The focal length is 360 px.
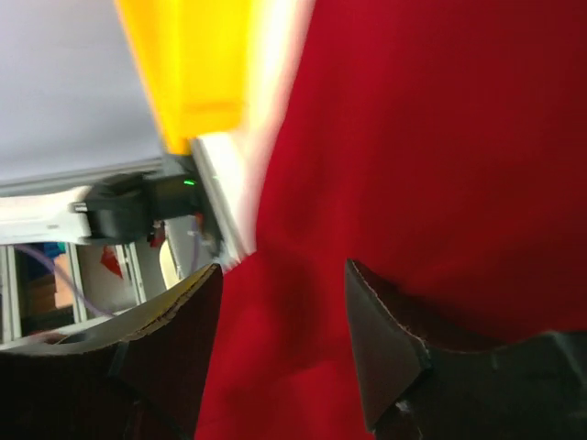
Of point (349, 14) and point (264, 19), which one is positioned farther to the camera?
point (264, 19)

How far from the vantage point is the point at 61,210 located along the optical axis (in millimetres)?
436

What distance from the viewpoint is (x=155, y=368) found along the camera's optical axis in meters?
0.08

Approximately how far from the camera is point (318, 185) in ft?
0.66

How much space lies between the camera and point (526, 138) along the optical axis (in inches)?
3.79

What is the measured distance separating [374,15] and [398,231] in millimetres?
85

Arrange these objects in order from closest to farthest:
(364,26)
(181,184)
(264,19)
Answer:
(364,26) < (264,19) < (181,184)

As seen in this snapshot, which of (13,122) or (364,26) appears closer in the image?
(364,26)

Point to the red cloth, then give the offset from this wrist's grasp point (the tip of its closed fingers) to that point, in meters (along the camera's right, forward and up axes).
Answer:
(431, 156), offset (0.053, -0.022, 0.043)

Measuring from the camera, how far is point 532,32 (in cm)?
8.9

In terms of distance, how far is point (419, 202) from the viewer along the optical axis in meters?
0.14

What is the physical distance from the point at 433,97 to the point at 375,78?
0.103ft

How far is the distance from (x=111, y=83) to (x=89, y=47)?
0.248 ft

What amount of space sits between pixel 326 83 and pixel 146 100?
63.8cm

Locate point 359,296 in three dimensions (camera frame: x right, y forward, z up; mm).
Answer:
(20, 115, -23)

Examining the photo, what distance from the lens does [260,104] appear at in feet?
0.85

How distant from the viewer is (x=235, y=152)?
1.116ft

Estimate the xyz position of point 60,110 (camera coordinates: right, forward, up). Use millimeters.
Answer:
(-426, 652, 204)
